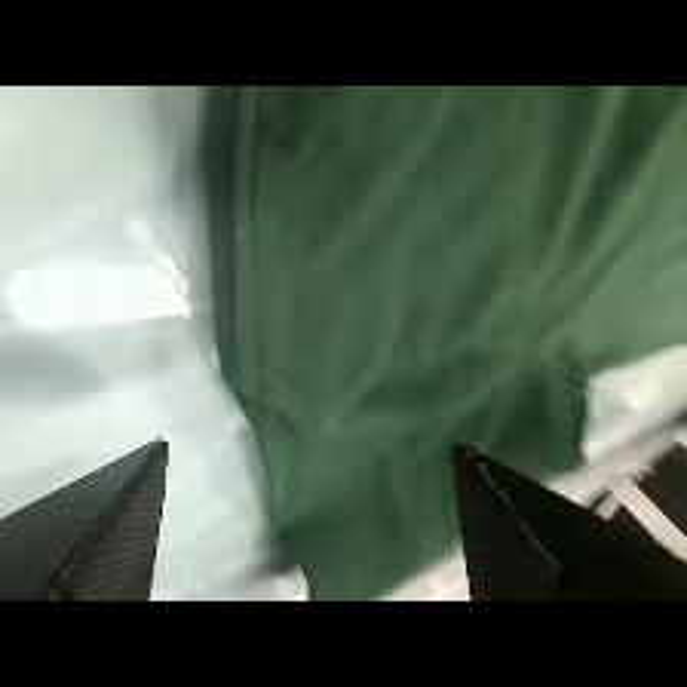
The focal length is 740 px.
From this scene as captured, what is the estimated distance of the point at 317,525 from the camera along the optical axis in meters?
0.315

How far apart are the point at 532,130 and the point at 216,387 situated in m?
0.133

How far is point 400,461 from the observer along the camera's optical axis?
0.333 m

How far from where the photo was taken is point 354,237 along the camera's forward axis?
0.695 ft

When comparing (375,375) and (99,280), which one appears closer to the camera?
(99,280)

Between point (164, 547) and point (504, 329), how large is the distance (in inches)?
6.75

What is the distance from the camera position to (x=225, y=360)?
0.676 feet

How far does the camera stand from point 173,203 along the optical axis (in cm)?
16.1

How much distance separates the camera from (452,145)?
0.710 feet

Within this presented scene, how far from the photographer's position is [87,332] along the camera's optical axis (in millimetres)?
167

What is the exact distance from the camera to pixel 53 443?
181 millimetres

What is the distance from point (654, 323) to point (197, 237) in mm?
385

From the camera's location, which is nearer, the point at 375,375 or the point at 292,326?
the point at 292,326

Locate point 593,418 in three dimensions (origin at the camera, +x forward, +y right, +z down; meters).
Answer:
(0.510, 0.189, 0.044)

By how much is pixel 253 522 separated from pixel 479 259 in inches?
5.06

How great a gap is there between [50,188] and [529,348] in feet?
0.868

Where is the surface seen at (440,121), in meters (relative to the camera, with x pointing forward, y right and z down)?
(0.206, 0.034, -0.066)

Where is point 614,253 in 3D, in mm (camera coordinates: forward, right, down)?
(355, 142, -49)

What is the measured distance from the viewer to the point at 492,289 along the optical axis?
11.48 inches

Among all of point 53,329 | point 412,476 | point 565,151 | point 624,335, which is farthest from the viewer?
point 624,335

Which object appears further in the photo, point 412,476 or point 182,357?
point 412,476

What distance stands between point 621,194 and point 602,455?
32.5 centimetres

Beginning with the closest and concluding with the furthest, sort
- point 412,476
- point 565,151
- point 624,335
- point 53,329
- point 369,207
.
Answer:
1. point 53,329
2. point 369,207
3. point 565,151
4. point 412,476
5. point 624,335
